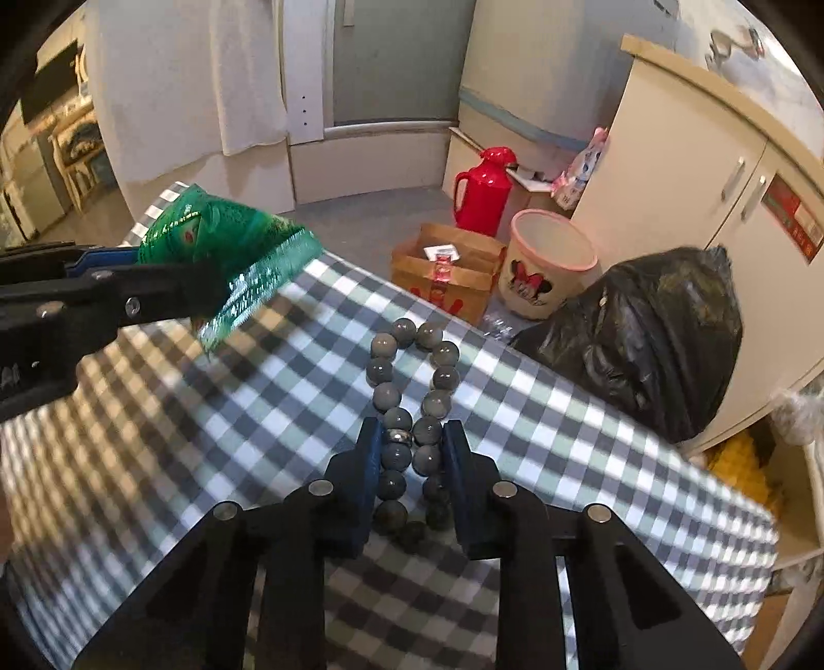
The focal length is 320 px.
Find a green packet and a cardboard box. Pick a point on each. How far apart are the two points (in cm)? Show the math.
Green packet: pixel (258, 250), depth: about 10.2 cm
Cardboard box: pixel (459, 287), depth: about 56.7 cm
Difference across the image: about 15.8 cm
Depth difference = 56.7 - 10.2 = 46.5 cm
Total distance = sqrt(difference across the image^2 + depth difference^2) = sqrt(15.8^2 + 46.5^2) = 49.1 cm
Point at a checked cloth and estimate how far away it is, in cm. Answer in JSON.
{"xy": [164, 431], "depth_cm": 10.8}
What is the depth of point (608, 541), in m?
0.052
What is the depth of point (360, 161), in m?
0.992
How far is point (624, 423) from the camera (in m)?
0.130
